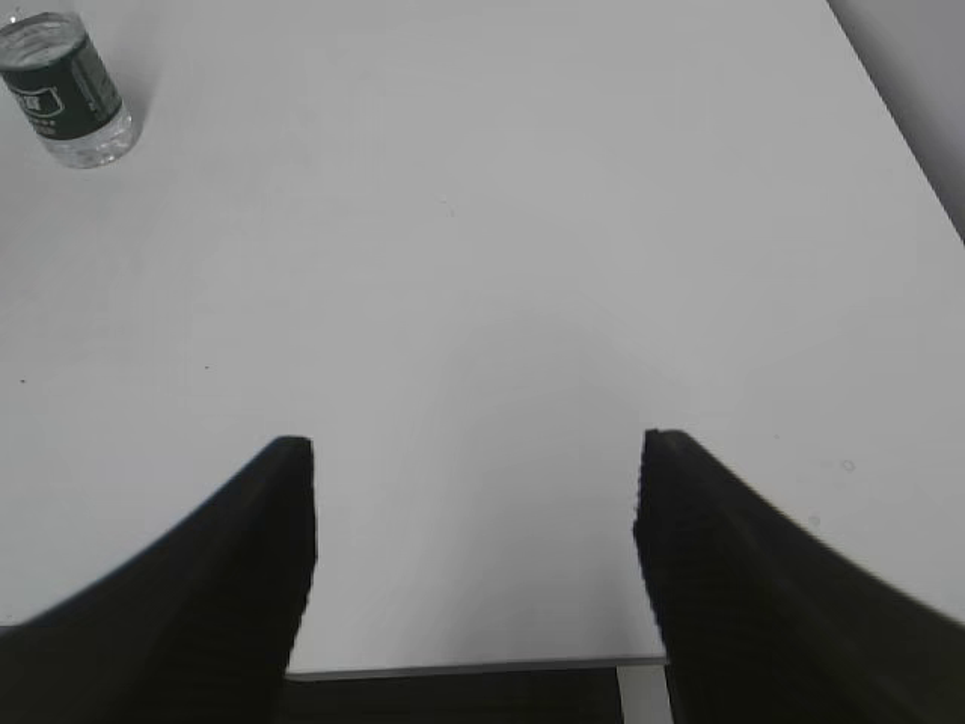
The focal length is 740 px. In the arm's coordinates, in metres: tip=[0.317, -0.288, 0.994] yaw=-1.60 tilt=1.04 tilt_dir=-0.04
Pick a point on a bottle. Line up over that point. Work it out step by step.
Bottle: pixel (52, 67)
Where the gripper would land: (453, 714)
Gap right in the picture ≈ -0.238 m
Gap up in the picture ≈ 0.331 m
Picture right, in the arm's axes = (cos(yaw), sin(yaw)) = (cos(-1.60), sin(-1.60)) = (-0.029, -1.000)
Picture up, in the arm's axes = (-sin(yaw), cos(yaw)) = (1.000, -0.029)
Move = gap right * picture right + gap up * picture up = -0.238 * (-0.029, -1.000) + 0.331 * (1.000, -0.029) = (0.338, 0.228) m
New position = tip + move = (0.317, -0.288) + (0.338, 0.228) = (0.655, -0.060) m
Length of the move = sqrt(0.338^2 + 0.228^2) = 0.408 m
Lined up already (within 0.02 m)? 0.408 >= 0.02, so no
